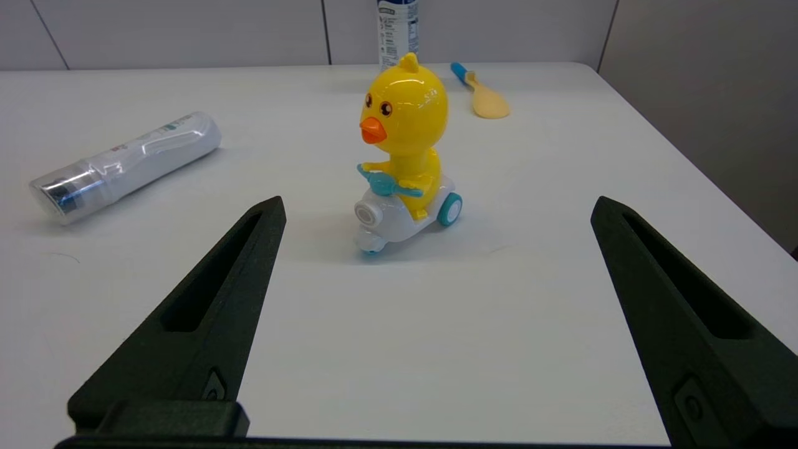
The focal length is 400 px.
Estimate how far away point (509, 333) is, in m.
0.226
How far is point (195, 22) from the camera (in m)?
0.577
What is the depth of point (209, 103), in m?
0.504
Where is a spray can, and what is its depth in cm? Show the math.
Location: (397, 32)
Opposite edges: (378, 34), (417, 34)
Span in pixels = 417 − 378 = 39 px
True span ≈ 4.6 cm
Distance = focal length × true span / span in pixels = 400 × 4.6 / 39 = 47.2 cm
